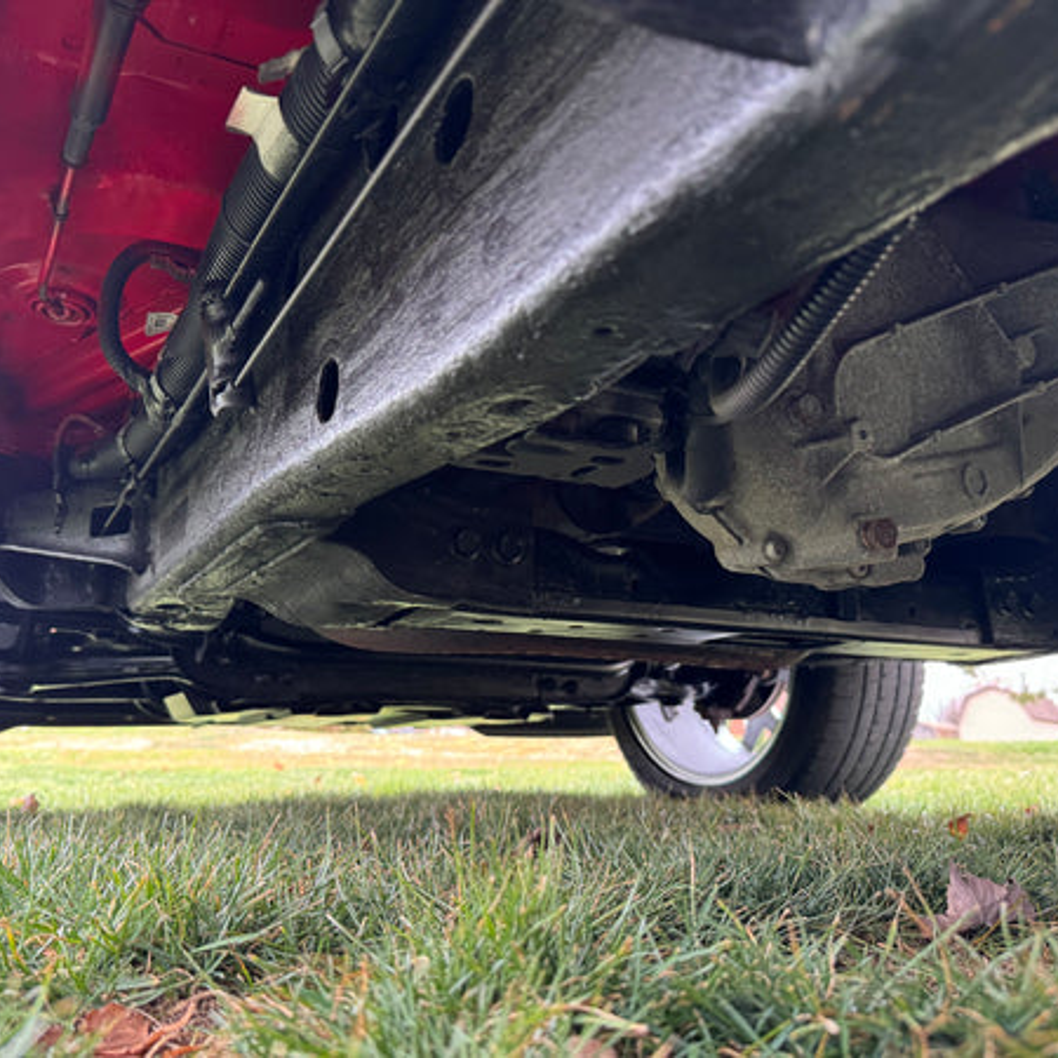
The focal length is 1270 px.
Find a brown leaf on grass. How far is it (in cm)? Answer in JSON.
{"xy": [976, 904], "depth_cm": 112.2}
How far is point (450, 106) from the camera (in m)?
0.95
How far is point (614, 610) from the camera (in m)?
1.52
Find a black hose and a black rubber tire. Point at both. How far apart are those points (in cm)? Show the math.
Black hose: at (802, 332), depth ≈ 96.2 cm
Black rubber tire: at (814, 737), depth ≈ 222.3 cm
Gap across the image ≈ 62.9 cm
Depth gap = 222.3 − 96.2 = 126.1 cm
Distance = √(gap across the image² + depth gap²) = √(62.9² + 126.1²) = 140.9 cm
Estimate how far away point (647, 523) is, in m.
1.57
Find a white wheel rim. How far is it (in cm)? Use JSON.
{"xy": [708, 739], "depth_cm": 269.5}
